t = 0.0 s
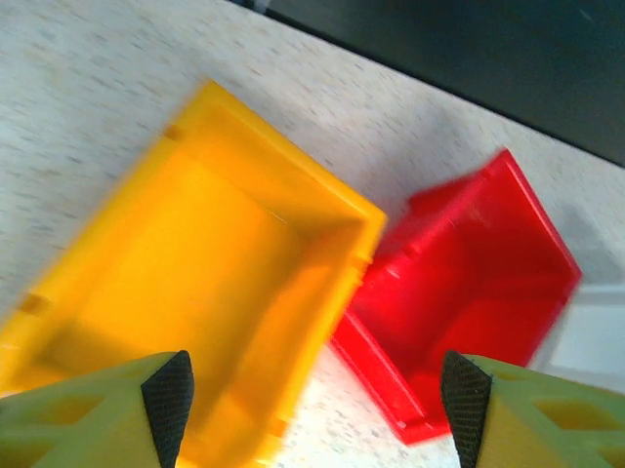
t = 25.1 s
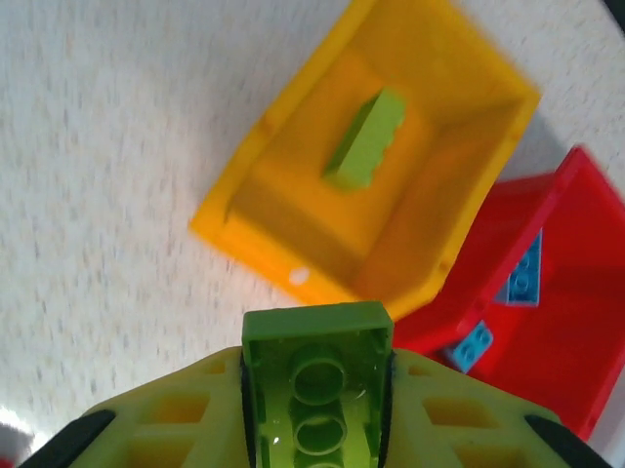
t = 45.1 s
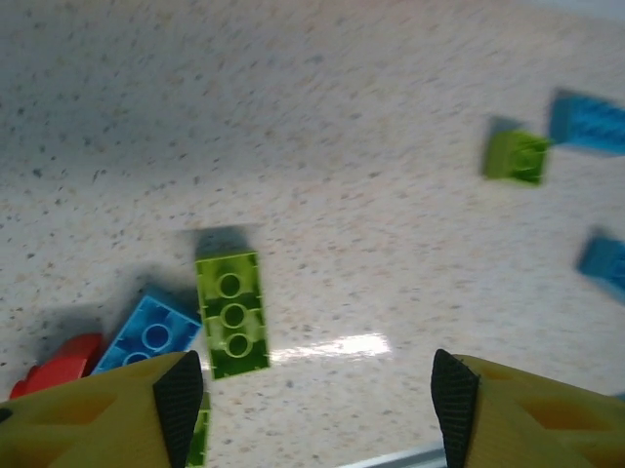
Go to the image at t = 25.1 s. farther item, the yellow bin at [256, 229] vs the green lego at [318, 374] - The yellow bin.
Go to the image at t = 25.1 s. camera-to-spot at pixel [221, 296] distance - 23.5 cm.
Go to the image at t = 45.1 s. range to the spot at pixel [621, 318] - 31.6 cm.
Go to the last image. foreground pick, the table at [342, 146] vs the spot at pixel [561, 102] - The table at [342, 146].
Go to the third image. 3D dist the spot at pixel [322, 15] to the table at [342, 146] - 7.5 cm.
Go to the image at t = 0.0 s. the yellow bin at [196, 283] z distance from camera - 23.9 cm.
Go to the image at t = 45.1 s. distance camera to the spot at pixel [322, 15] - 21.4 cm.
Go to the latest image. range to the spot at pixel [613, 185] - 29.8 cm.
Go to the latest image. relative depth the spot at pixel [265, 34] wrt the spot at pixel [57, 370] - 4.2 cm.
